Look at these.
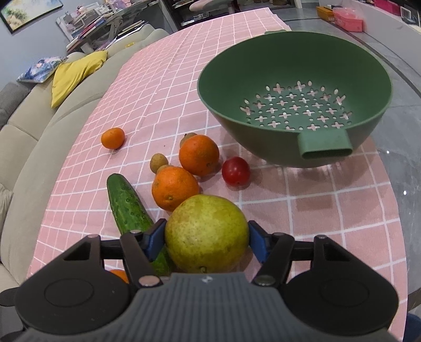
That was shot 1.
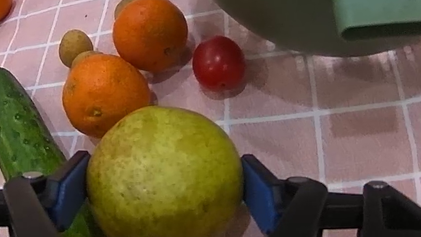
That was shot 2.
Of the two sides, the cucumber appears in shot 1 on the left.
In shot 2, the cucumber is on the left.
